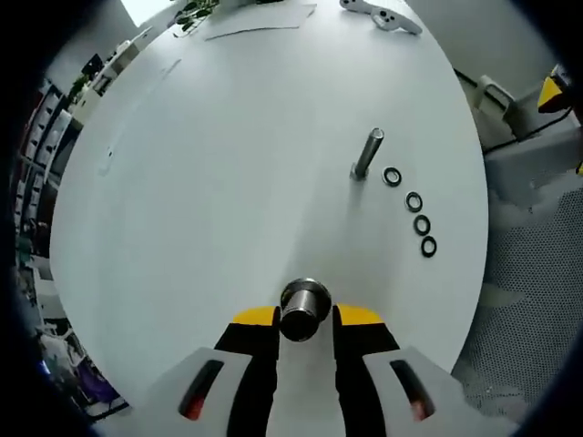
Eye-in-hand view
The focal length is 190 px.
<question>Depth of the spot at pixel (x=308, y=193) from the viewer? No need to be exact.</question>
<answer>I'd estimate 17 centimetres.</answer>
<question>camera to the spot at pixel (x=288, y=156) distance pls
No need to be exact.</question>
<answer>Roughly 17 centimetres from the viewpoint.</answer>
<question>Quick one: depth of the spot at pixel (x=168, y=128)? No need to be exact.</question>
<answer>Close to 20 centimetres.</answer>
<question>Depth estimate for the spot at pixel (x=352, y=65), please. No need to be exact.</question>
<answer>Somewhere near 20 centimetres.</answer>
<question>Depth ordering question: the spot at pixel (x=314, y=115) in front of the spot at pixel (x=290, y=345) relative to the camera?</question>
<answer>no</answer>
